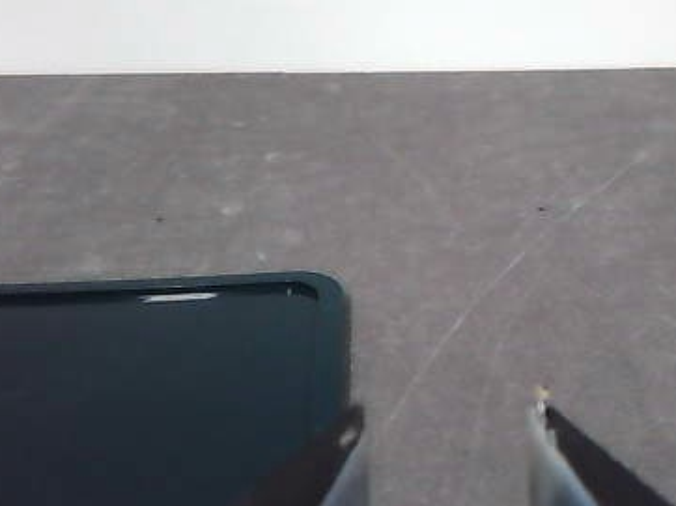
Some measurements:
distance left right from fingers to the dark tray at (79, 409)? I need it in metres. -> left by 0.148 m
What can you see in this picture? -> A dark tray, a mottled grey surface, a white area behind it and two gripper fingers
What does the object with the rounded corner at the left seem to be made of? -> Smooth, shiny plastic
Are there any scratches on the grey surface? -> Yes, a long pale scratch runs diagonally across its right side.
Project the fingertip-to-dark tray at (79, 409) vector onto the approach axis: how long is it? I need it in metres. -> around 0.189 m
